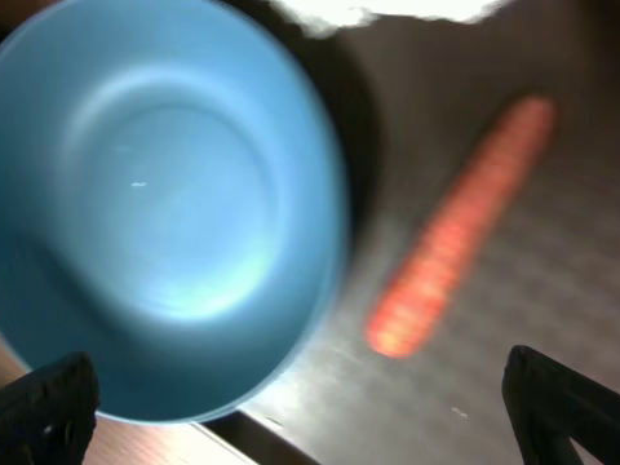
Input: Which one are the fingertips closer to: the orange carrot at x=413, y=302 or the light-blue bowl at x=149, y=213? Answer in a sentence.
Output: Go with the orange carrot.
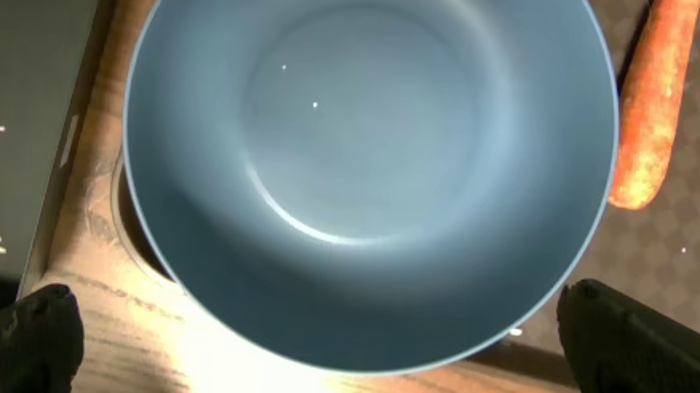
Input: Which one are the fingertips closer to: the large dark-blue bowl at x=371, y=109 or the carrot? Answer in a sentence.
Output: Go with the large dark-blue bowl.
